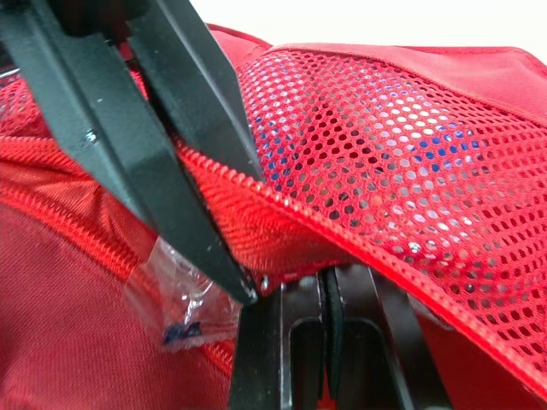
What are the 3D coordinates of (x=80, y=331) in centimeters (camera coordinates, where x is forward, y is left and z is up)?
(9.3, 5.5, -3.6)

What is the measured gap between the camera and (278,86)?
113 mm

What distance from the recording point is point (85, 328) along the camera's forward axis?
0.306 feet

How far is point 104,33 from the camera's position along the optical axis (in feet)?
0.202

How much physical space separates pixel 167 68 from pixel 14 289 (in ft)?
0.265

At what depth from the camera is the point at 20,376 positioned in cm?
9.2

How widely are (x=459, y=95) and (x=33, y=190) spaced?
141mm

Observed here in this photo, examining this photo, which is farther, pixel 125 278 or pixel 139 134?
pixel 125 278

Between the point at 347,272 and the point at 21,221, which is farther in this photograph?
the point at 21,221

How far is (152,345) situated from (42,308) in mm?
34

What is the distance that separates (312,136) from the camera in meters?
0.093

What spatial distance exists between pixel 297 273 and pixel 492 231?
4.8 centimetres

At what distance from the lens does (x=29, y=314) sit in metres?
0.094

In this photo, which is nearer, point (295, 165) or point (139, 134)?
point (139, 134)

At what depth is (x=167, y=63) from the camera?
6.2 centimetres

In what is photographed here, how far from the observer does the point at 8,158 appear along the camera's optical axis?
0.098 meters

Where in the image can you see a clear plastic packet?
(176,299)

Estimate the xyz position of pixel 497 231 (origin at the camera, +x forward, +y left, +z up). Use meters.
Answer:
(0.077, -0.052, -0.006)
